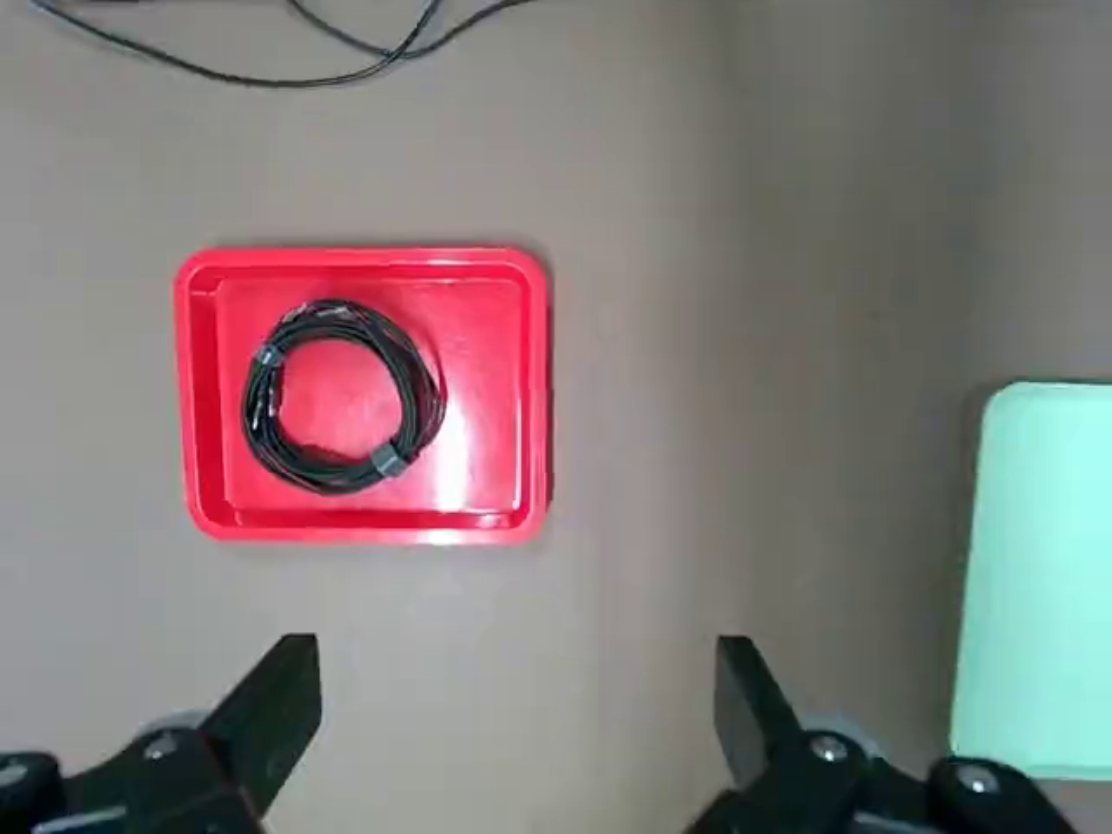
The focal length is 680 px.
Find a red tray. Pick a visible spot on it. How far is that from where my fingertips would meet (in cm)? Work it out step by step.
Where the fingertips would meet: pixel (523, 645), depth: about 15.6 cm
Red tray: pixel (473, 304), depth: about 62.0 cm
Forward = object depth - fingertip depth = 62.0 - 15.6 = 46.4 cm
Right of the fingertips: about -7.0 cm
Down from the fingertips: about -16.3 cm
Total distance = sqrt(forward^2 + right^2 + down^2) = sqrt(46.4^2 + (-7.0)^2 + (-16.3)^2) = 49.7 cm
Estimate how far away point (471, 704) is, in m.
0.662
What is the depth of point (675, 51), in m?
0.591
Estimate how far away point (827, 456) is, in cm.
62.7
